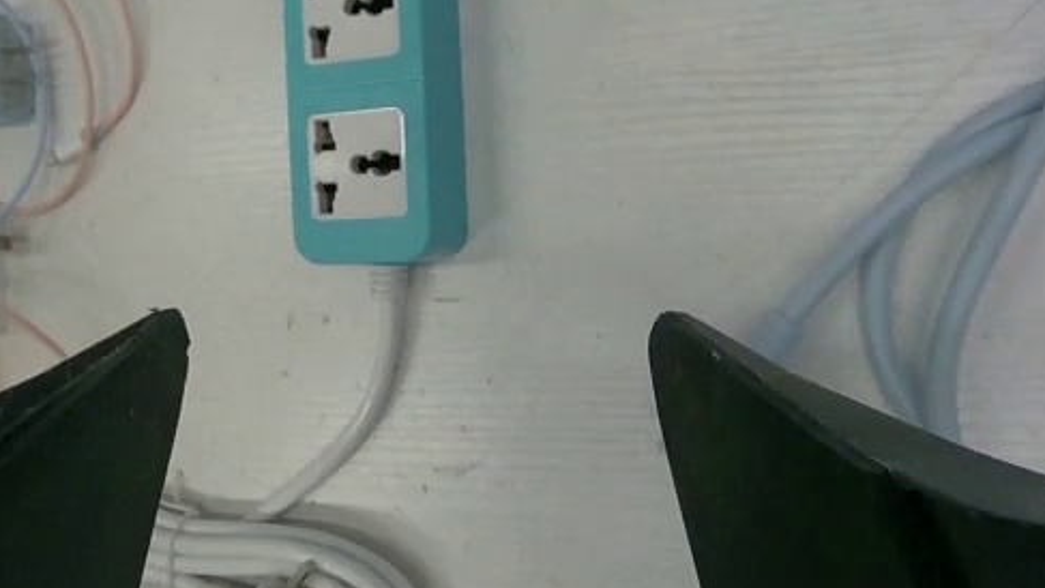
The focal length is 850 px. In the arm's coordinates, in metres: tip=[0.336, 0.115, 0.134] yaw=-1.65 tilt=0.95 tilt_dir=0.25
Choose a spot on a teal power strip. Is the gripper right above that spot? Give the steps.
Teal power strip: pixel (370, 114)
Spot straight below the gripper: (591, 289)
Error right in the picture ≈ -0.060 m
Error up in the picture ≈ 0.054 m
Picture right, in the arm's axes = (cos(yaw), sin(yaw)) = (cos(-1.65), sin(-1.65)) = (-0.079, -0.997)
Picture up, in the arm's axes = (-sin(yaw), cos(yaw)) = (0.997, -0.079)
Move = error right * picture right + error up * picture up = -0.060 * (-0.079, -0.997) + 0.054 * (0.997, -0.079) = (0.059, 0.056) m
Target = tip + move = (0.336, 0.115) + (0.059, 0.056) = (0.395, 0.171) m
Length of the move = sqrt(0.059^2 + 0.056^2) = 0.081 m
Lined up (within 0.02 m)? 0.081 >= 0.02, so no
